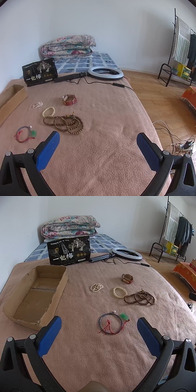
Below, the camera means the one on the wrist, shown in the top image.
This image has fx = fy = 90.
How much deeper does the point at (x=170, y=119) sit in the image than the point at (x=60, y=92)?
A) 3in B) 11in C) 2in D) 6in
B
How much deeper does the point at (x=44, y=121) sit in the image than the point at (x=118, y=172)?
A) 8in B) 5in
B
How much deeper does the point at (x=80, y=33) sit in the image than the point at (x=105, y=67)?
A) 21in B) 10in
A
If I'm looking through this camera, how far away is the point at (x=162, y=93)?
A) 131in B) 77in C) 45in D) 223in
C
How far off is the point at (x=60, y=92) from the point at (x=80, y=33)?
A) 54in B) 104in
A
